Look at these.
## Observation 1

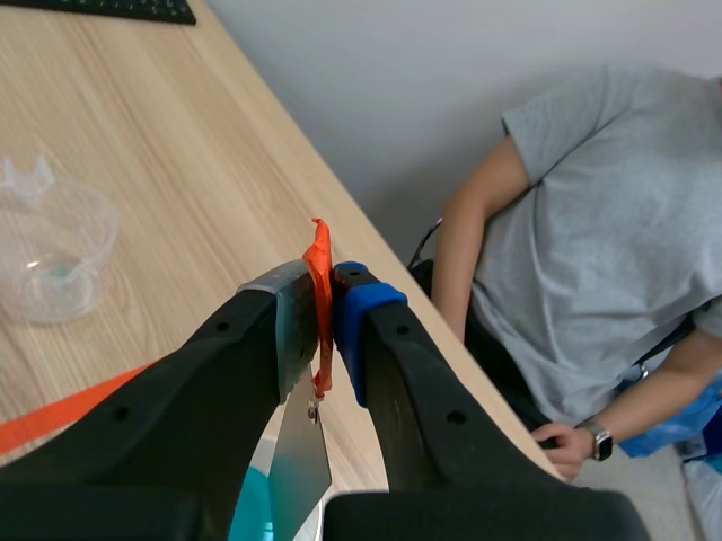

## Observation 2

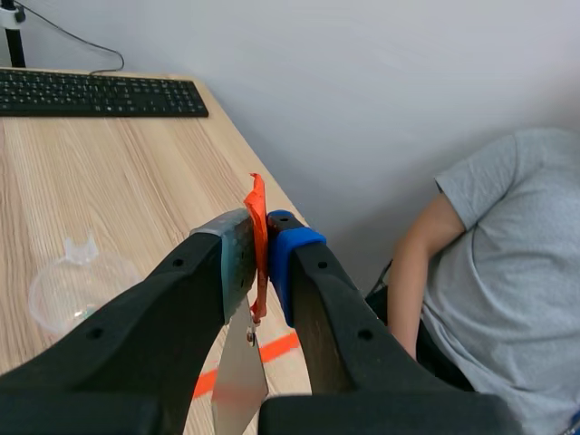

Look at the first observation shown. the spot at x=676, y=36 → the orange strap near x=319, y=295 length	94 centimeters
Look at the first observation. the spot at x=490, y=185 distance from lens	78 centimeters
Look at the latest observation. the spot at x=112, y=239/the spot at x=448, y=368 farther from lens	the spot at x=448, y=368
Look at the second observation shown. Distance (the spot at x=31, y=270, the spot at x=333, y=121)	66 centimeters
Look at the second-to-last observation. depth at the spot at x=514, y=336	74 centimeters
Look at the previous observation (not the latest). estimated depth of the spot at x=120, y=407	6 centimeters
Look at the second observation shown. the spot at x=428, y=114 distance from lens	81 centimeters
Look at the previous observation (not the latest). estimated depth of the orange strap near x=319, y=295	12 centimeters
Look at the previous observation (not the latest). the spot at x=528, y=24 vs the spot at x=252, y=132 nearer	the spot at x=252, y=132
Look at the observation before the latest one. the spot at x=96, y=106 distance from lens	50 centimeters
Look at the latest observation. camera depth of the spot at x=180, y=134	67 centimeters
